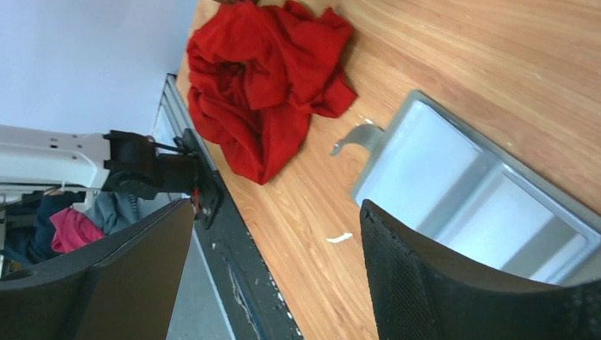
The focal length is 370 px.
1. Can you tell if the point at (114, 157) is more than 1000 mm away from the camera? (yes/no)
no
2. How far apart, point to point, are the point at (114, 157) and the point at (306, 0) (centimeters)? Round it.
~33 cm
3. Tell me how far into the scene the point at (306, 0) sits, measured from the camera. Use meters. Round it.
~0.39 m
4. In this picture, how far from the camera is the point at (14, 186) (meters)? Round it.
~0.45 m
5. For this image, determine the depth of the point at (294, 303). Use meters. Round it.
~0.38 m
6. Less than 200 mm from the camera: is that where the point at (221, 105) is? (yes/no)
no
